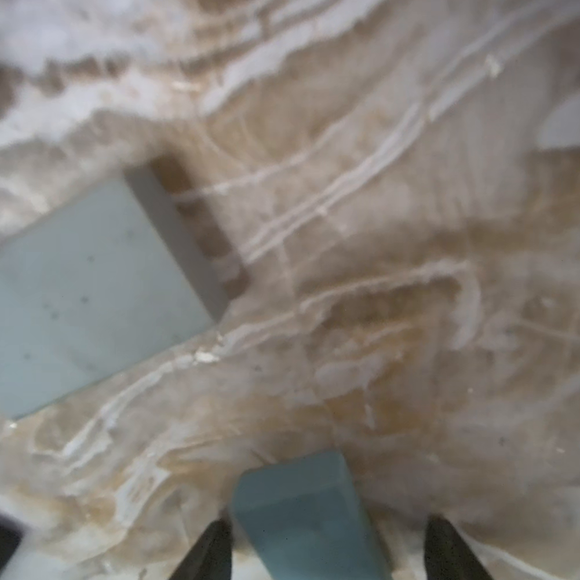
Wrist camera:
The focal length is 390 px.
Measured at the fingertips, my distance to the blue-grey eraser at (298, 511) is 22 millimeters.
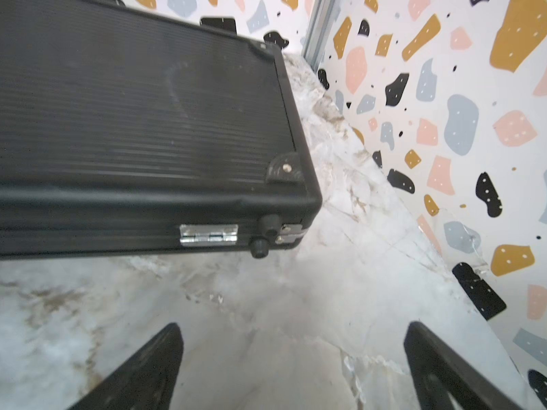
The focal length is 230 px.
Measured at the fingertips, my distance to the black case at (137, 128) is 135 millimeters.
